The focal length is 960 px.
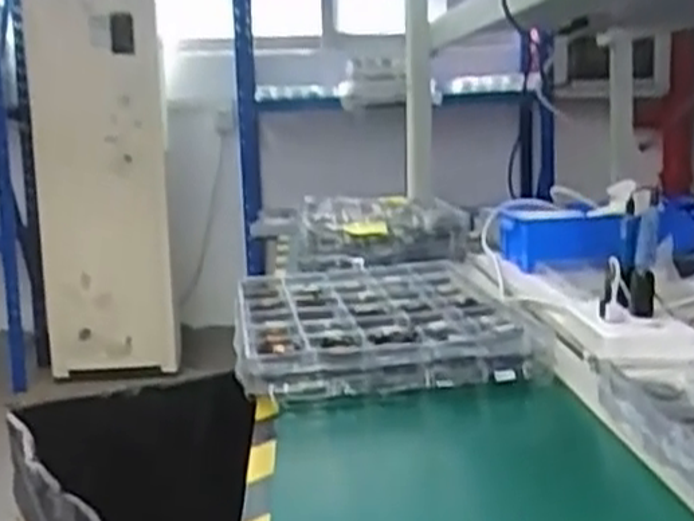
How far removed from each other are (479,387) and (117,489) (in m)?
0.78

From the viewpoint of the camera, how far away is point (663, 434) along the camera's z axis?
0.69 m

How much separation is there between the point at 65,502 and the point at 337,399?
31.1 cm

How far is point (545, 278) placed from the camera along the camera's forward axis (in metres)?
1.42

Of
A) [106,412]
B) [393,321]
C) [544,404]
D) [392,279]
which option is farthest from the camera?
[106,412]

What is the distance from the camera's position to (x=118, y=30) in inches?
98.54

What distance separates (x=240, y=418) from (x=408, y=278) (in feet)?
1.00

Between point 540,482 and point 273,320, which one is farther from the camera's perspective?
point 273,320

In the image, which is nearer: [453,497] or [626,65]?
[453,497]

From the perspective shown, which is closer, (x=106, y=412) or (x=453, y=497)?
(x=453, y=497)

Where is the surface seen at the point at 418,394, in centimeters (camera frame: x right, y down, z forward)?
(6.9, 13.0, 93.2)

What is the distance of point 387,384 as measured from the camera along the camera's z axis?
926mm

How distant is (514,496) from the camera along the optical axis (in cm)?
91.1

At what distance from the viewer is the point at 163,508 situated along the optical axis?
1.48 meters

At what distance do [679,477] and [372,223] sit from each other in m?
1.05

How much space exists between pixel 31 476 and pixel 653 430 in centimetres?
73.2

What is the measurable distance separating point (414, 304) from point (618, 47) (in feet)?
4.27

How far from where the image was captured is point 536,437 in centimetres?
89.0

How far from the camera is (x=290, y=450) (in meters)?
0.92

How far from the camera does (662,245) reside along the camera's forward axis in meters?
1.14

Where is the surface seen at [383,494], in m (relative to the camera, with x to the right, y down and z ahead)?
(0.035, 0.229, 0.939)

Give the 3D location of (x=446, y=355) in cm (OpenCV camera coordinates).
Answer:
(9.6, 9.1, 92.4)

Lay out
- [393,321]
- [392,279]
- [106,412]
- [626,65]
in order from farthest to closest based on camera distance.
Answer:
[626,65], [106,412], [392,279], [393,321]
